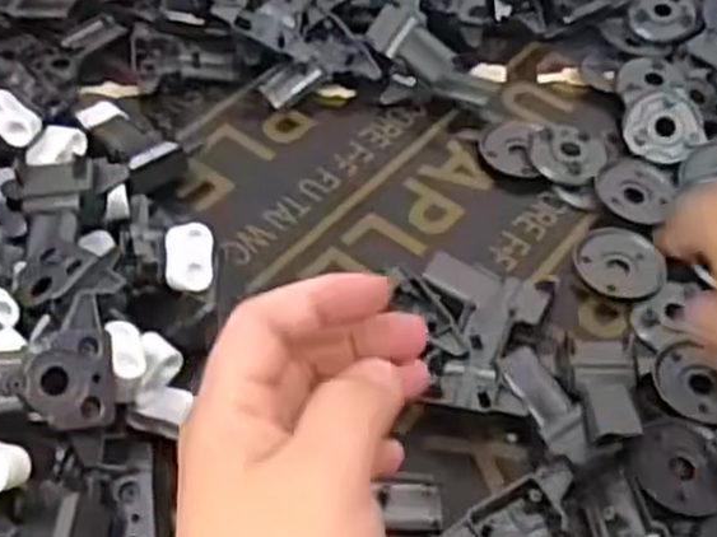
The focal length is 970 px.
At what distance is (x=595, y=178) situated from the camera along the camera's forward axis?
1.610 feet

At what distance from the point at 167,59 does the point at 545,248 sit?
23.1cm

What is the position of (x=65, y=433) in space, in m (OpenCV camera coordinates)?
(-0.100, 0.056, 0.338)

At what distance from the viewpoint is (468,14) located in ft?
1.833

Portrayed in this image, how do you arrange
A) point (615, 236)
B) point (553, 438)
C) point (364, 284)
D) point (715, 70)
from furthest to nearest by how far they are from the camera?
point (715, 70) → point (615, 236) → point (553, 438) → point (364, 284)

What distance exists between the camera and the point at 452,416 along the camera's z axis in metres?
0.411

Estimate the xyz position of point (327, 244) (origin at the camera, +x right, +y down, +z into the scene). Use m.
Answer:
(-0.015, -0.011, 0.472)

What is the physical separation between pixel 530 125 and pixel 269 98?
142 millimetres

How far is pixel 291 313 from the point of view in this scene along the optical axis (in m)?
0.303

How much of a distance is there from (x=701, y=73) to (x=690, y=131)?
0.043 m

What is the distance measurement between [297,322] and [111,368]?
0.262 ft

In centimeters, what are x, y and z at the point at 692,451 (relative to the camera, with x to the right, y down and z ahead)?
(13.7, 7.5, 39.6)

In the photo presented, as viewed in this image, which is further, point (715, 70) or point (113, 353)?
point (715, 70)

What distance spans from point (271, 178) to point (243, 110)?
0.181ft

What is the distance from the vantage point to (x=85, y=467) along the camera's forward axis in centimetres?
34.1

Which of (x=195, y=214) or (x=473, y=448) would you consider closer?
(x=473, y=448)

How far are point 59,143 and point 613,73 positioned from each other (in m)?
0.305

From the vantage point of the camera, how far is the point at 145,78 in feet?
1.693

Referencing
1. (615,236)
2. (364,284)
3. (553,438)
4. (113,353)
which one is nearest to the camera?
(364,284)

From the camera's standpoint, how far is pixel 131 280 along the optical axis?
1.340 feet

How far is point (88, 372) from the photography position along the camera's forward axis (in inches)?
13.30

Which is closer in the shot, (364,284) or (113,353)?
(364,284)

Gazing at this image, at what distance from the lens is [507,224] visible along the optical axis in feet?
1.590
